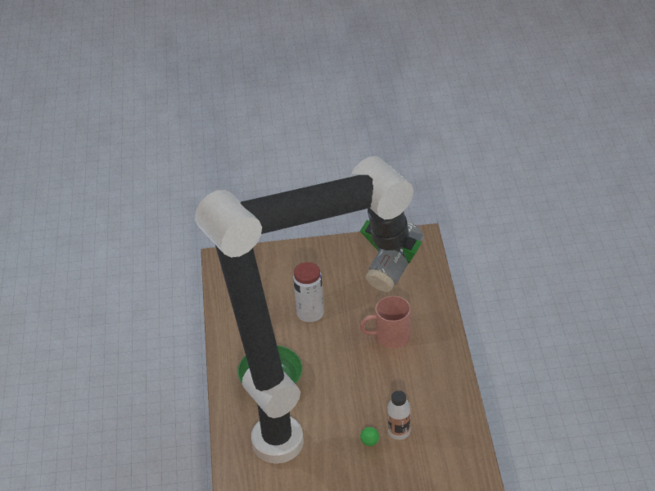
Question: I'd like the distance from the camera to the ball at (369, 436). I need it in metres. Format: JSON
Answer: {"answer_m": 2.63}

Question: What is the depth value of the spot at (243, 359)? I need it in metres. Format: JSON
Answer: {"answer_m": 2.80}

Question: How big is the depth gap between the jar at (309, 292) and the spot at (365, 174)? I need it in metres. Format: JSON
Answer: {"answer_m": 0.54}

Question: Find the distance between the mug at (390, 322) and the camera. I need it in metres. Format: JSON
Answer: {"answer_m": 2.79}

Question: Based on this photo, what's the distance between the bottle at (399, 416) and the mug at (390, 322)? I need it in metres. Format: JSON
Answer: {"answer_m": 0.26}

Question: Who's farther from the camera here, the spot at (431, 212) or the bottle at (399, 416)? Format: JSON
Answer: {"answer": "spot at (431, 212)"}

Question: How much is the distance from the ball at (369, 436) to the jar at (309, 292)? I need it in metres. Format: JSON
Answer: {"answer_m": 0.38}

